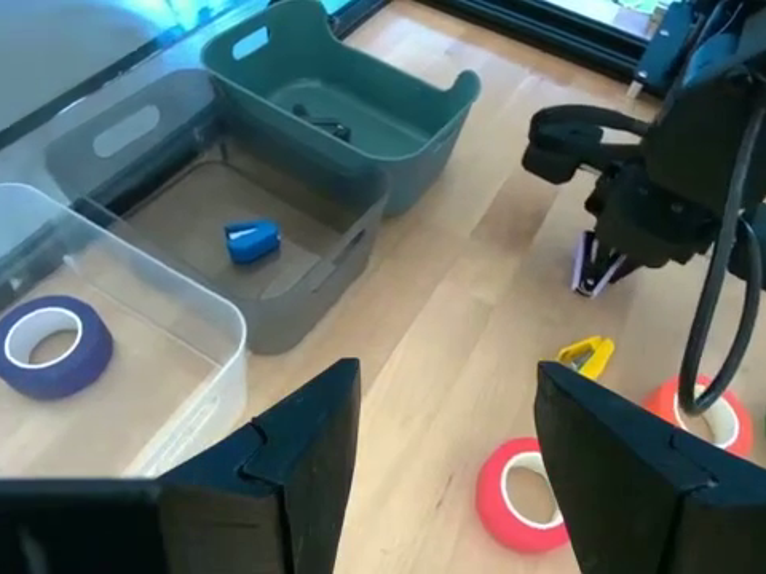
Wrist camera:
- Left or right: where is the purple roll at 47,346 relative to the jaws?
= left
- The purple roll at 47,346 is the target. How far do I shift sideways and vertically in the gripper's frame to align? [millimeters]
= left: 238, down: 91
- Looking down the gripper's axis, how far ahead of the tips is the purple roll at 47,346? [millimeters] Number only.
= 203
